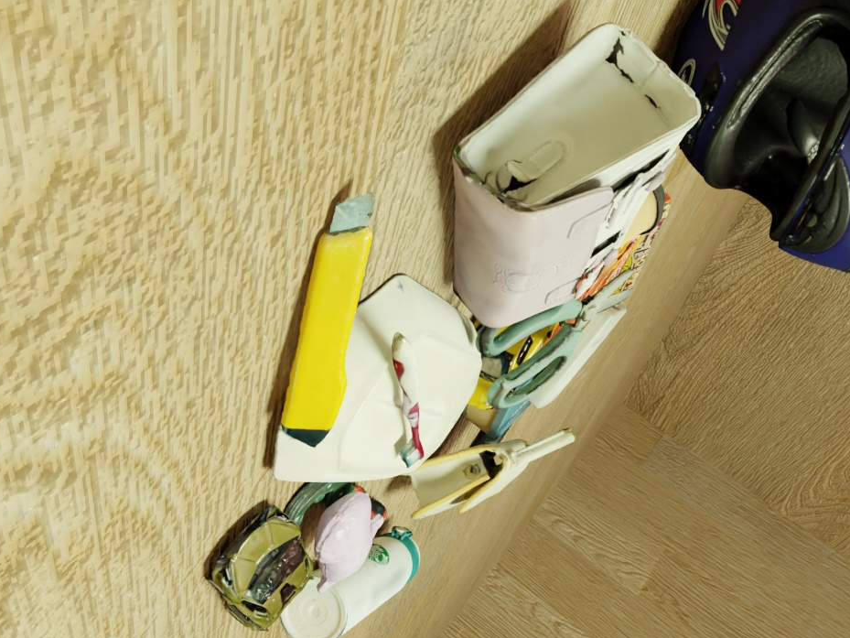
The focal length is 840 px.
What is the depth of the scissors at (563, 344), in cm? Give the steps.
Edges: (481, 351), (631, 290)
Physical span across the view ≈ 13.5 cm
Apparent span = √((631 - 481)² + (351 - 290)²) = 162 px
Distance from the camera = focal length · physical span / apparent span = 840 · 13.5 / 162 = 70.0 cm
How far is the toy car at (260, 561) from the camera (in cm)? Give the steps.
Edges: (299, 527), (229, 611)
Physical span across the view ≈ 8.1 cm
Apparent span = √((299 - 229)² + (611 - 527)²) = 109 px
Distance from the camera = focal length · physical span / apparent span = 840 · 8.1 / 109 = 62.4 cm
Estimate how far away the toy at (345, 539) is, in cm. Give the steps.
Edges: (367, 493), (318, 591)
Physical span across the view ≈ 9.1 cm
Apparent span = √((367 - 318)² + (591 - 493)²) = 110 px
Distance from the camera = focal length · physical span / apparent span = 840 · 9.1 / 110 = 69.5 cm
